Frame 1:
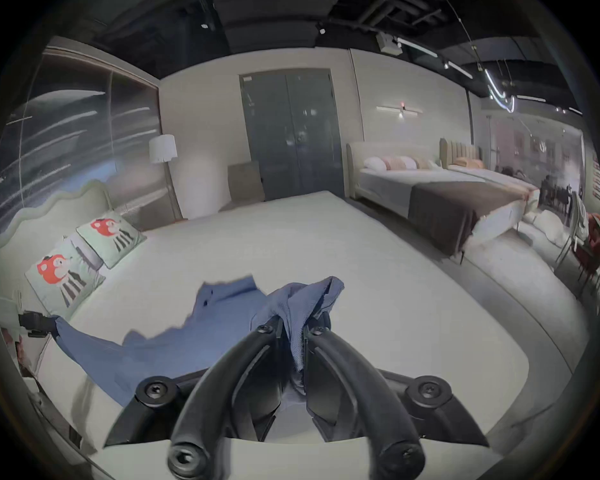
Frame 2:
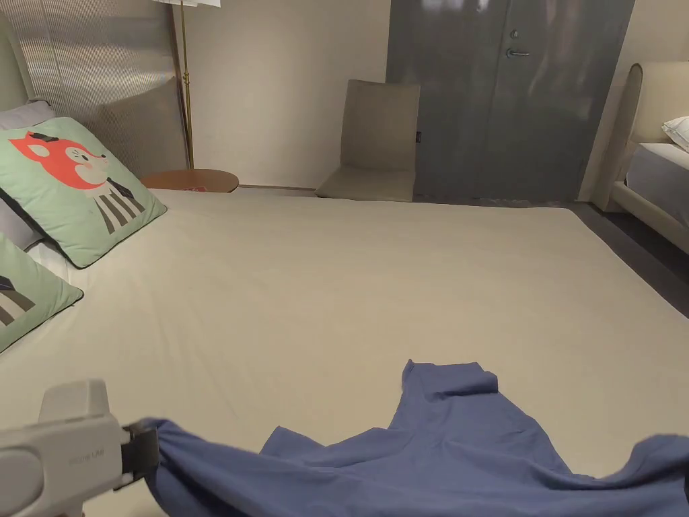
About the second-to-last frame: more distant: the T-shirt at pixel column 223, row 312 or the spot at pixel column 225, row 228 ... The spot at pixel column 225, row 228.
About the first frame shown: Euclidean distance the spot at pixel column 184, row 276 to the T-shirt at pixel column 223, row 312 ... 295 mm.
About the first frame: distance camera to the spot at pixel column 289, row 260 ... 577 mm.
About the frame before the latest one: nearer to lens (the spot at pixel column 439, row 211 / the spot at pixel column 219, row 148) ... The spot at pixel column 439, row 211.
